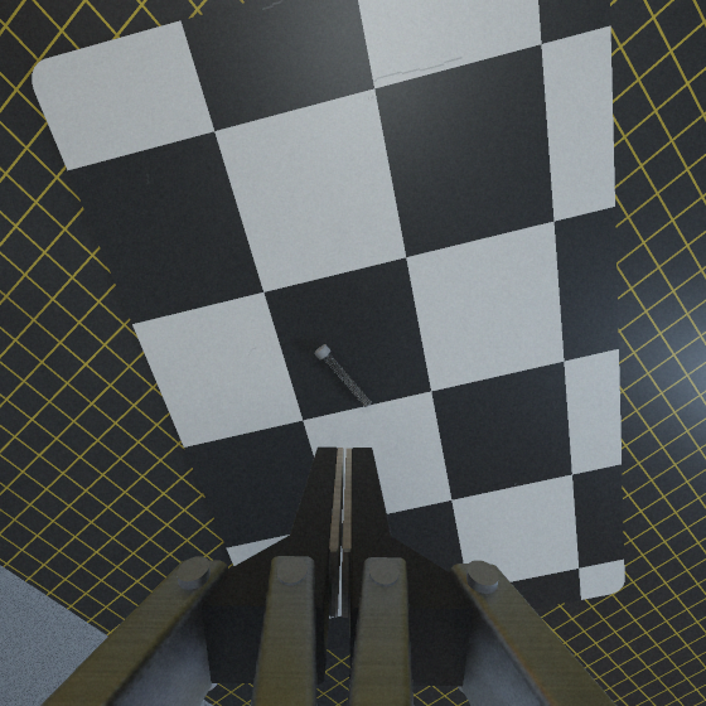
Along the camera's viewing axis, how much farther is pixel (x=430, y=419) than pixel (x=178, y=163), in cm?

3.1

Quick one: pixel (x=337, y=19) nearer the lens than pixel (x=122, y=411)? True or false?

True

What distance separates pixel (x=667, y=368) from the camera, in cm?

16.0

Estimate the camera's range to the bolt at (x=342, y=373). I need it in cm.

15.0

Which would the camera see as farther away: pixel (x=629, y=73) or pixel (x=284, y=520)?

pixel (x=284, y=520)

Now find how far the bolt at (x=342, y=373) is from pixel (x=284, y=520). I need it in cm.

8.4

